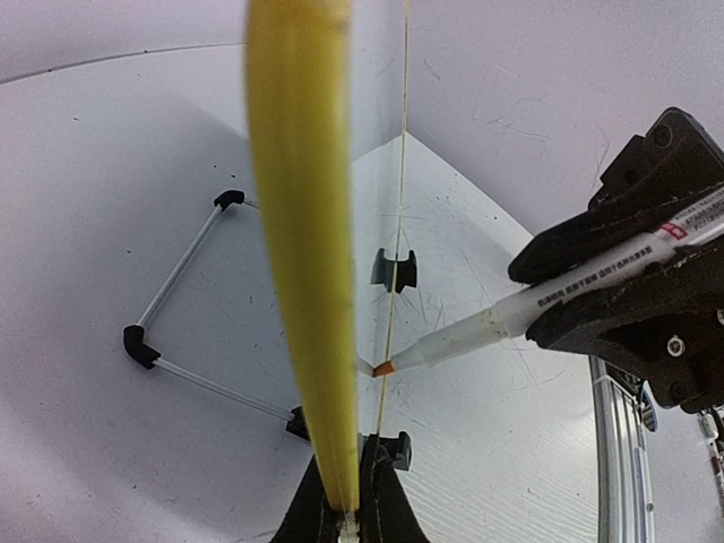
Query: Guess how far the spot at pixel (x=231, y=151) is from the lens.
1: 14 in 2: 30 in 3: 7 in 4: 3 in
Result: 1
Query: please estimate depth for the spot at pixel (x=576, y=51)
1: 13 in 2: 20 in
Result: 2
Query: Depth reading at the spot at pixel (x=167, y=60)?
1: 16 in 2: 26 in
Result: 1
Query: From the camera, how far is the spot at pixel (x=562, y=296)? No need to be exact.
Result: 3 in
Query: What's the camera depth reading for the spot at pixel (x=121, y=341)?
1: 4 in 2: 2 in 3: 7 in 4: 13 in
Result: 3
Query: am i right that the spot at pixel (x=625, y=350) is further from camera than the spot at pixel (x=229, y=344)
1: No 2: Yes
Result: 1
